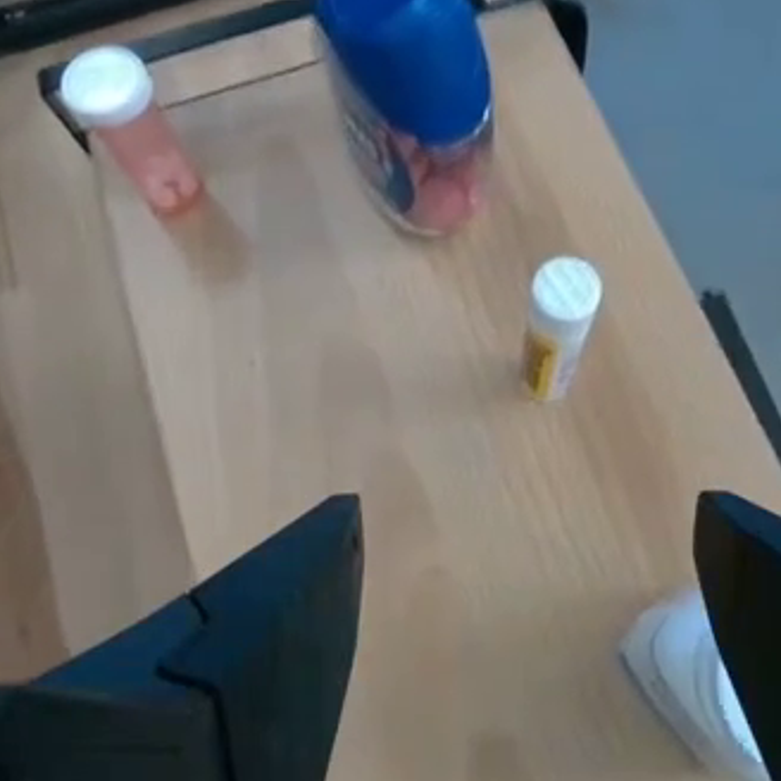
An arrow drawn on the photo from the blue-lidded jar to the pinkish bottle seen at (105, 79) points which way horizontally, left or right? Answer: left
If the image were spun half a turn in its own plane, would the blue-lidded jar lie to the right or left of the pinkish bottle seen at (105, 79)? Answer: left
